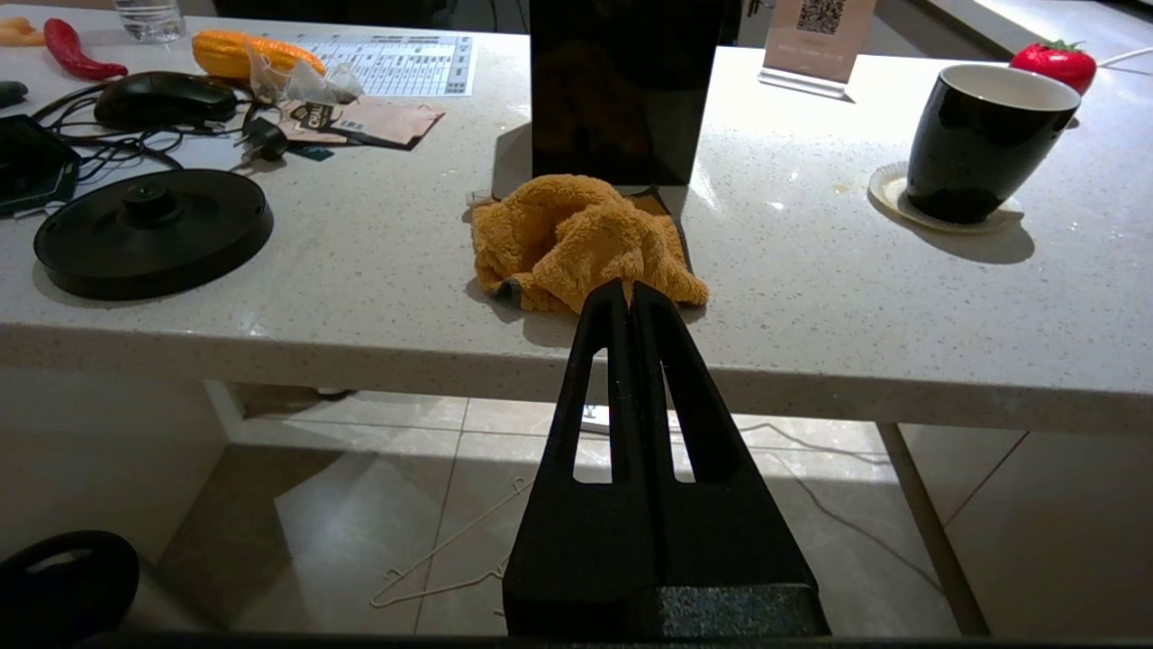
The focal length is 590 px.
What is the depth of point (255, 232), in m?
0.36
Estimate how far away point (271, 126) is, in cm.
44.3
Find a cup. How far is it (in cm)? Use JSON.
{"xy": [998, 109], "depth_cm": 38.8}
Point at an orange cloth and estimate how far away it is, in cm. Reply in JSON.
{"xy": [562, 240], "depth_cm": 31.9}
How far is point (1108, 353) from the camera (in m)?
0.35
